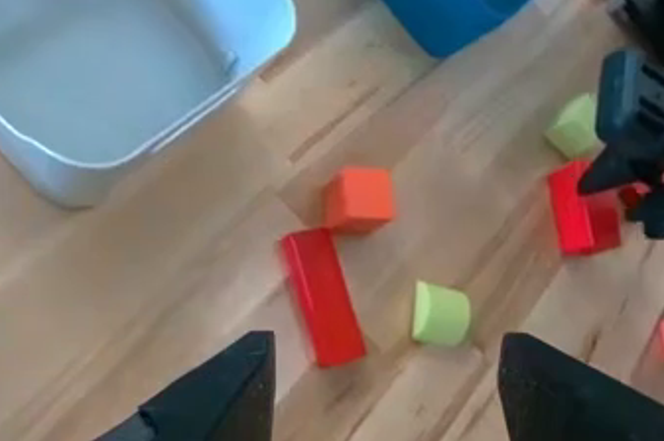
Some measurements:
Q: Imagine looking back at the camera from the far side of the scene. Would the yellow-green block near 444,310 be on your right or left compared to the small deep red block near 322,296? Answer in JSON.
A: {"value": "left"}
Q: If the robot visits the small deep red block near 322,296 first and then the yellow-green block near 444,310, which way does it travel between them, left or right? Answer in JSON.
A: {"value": "right"}
